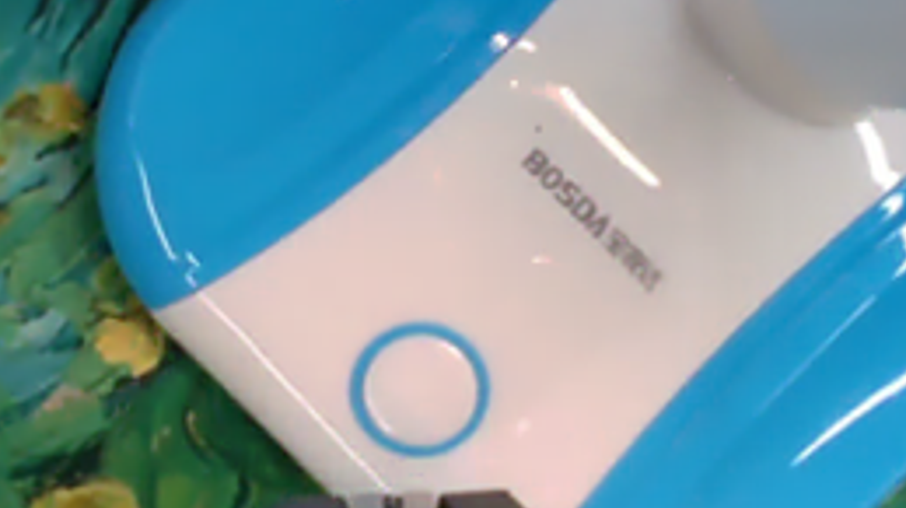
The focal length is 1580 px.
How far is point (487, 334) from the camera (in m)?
0.30
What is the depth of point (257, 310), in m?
0.30
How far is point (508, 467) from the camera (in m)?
0.31
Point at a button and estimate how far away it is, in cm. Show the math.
Location: (418, 373)
Edges: (351, 390), (487, 390)
Span in the image = 487 − 351 = 136 px
Real span ≈ 2.6 cm
Distance from the camera = focal length × real span ÷ span in the image = 1580 × 2.6 ÷ 136 = 30.2 cm
